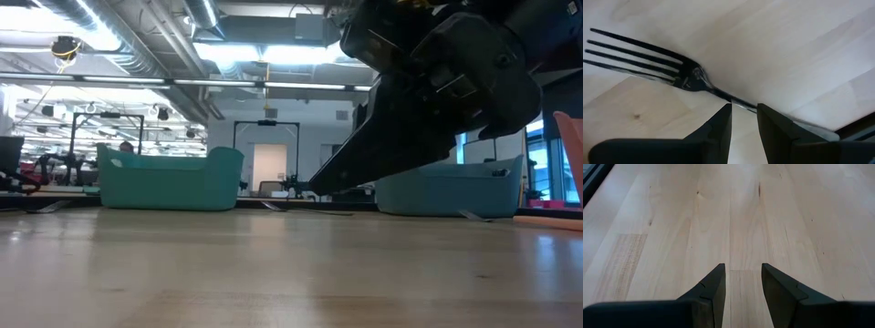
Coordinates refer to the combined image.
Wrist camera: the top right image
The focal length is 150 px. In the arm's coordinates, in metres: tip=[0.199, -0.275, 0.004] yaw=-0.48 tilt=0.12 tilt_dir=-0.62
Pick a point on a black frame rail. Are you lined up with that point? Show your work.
Black frame rail: pixel (861, 130)
Where the gripper would land: (741, 101)
Offset right in the picture ≈ 0.115 m
Offset up in the picture ≈ -0.035 m
Picture right, in the arm's axes = (cos(yaw), sin(yaw)) = (cos(-0.48), sin(-0.48)) = (0.887, -0.462)
Picture up, in the arm's axes = (-sin(yaw), cos(yaw)) = (0.462, 0.887)
Move = offset right * picture right + offset up * picture up = 0.115 * (0.887, -0.462) + (-0.035) * (0.462, 0.887) = (0.086, -0.084) m
Target = tip + move = (0.199, -0.275) + (0.086, -0.084) = (0.285, -0.359) m
Distance to move = sqrt(0.086^2 + (-0.084)^2) = 0.120 m
Lined up (within 0.02 m)? 0.120 >= 0.02, so no
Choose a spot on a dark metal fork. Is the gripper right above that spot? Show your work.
Dark metal fork: pixel (688, 78)
Where the gripper would land: (741, 101)
Offset right in the picture ≈ -0.040 m
Offset up in the picture ≈ 0.022 m
Picture right, in the arm's axes = (cos(yaw), sin(yaw)) = (cos(-0.48), sin(-0.48)) = (0.887, -0.462)
Picture up, in the arm's axes = (-sin(yaw), cos(yaw)) = (0.462, 0.887)
Move = offset right * picture right + offset up * picture up = -0.040 * (0.887, -0.462) + 0.022 * (0.462, 0.887) = (-0.025, 0.038) m
Target = tip + move = (0.199, -0.275) + (-0.025, 0.038) = (0.174, -0.237) m
Distance to move = sqrt((-0.025)^2 + 0.038^2) = 0.045 m
Lined up (within 0.02 m)? 0.045 >= 0.02, so no
